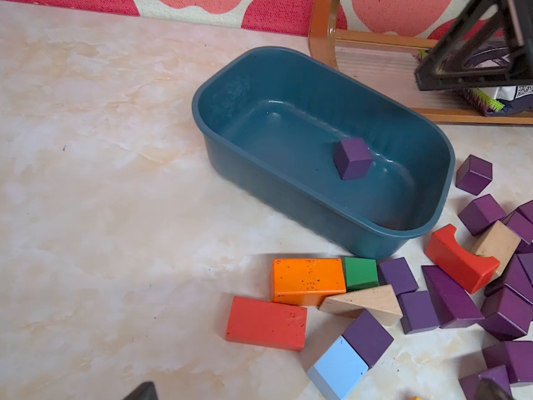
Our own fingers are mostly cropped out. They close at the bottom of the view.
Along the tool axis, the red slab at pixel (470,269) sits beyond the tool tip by 17 cm.
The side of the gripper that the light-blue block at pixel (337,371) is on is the right.
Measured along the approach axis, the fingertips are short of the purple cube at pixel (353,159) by 26 cm.
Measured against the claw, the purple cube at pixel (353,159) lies right.
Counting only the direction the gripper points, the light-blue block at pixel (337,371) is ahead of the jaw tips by 9 cm.
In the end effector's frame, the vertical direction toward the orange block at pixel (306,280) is down.
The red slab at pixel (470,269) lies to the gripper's right.
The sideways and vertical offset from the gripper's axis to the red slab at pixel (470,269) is 14 cm right and 8 cm down.
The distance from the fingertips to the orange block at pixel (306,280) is 15 cm.
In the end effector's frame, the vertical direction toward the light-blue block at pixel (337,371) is down.
